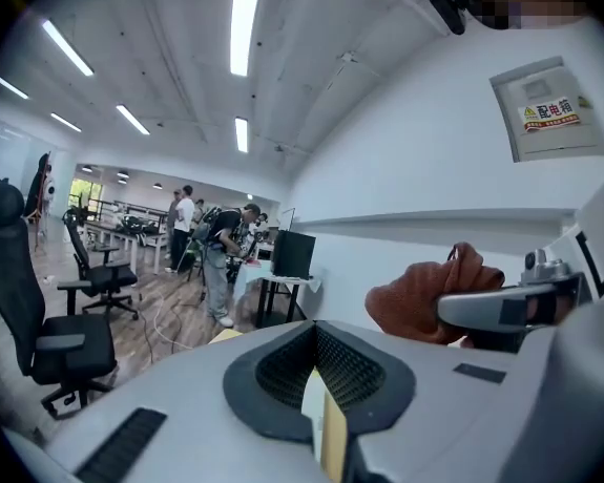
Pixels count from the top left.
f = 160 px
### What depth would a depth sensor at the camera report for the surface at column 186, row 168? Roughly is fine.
About 13ft.

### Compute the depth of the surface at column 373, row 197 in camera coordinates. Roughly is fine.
About 4ft.

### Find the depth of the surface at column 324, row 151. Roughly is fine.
About 9ft.

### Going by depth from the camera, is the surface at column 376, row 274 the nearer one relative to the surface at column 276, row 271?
Yes.

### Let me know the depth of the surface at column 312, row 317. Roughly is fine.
About 7ft.

